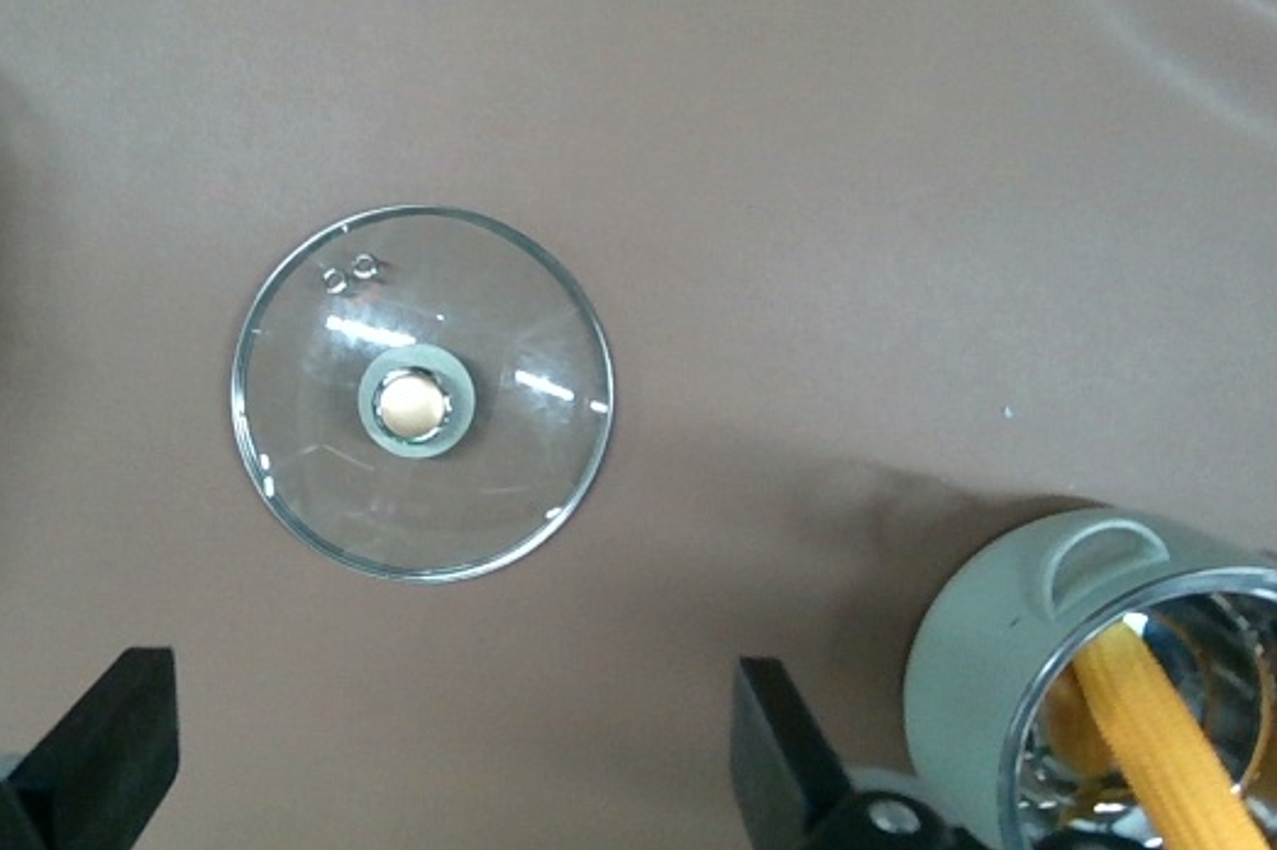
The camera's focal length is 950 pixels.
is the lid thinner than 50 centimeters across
Yes
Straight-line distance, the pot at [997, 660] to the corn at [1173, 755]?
11.6 centimeters
